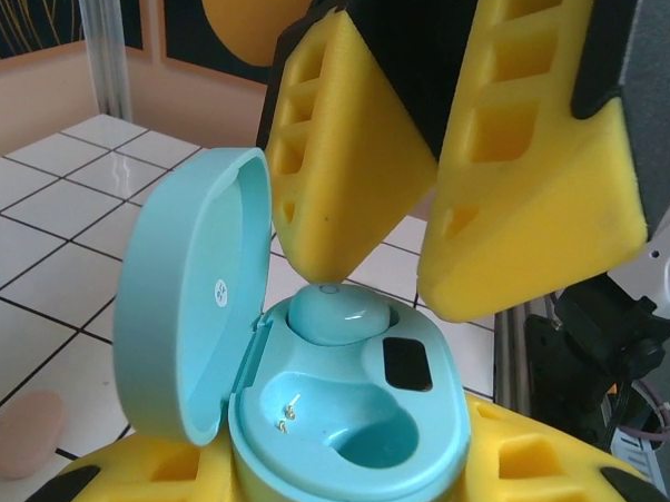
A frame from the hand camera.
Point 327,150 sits 0.10 m from the camera.
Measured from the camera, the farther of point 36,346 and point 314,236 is point 36,346.
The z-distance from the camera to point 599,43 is 0.06 m.
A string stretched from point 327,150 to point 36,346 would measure 0.41 m.
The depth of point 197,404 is 0.07 m.
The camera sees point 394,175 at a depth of 0.12 m.
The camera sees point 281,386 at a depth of 0.07 m.
